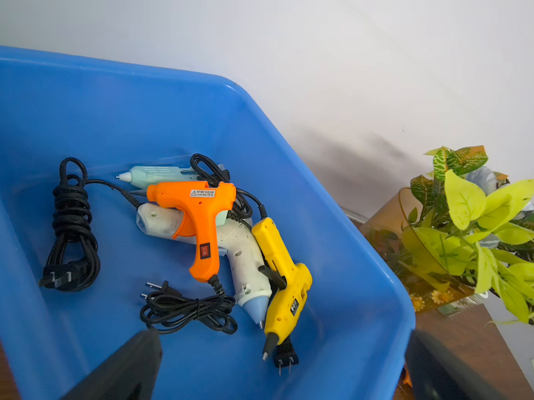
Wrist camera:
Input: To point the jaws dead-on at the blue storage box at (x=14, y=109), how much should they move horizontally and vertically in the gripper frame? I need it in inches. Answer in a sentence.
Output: The sideways and vertical offset from the gripper's axis to the blue storage box at (x=14, y=109) is 9.2 inches left and 1.7 inches up.
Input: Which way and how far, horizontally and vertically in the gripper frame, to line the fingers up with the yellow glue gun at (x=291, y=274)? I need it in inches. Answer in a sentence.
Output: The alignment correction needed for the yellow glue gun at (x=291, y=274) in the gripper's frame is 0.7 inches right and 5.9 inches down.
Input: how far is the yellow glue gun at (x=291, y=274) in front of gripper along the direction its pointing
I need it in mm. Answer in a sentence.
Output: The yellow glue gun at (x=291, y=274) lies ahead of the gripper tips, along the gripper axis, by 184 millimetres.
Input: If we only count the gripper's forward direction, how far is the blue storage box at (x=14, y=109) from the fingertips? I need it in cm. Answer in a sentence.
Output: In the pointing direction, the distance still to close between the jaws and the blue storage box at (x=14, y=109) is 17.2 centimetres.
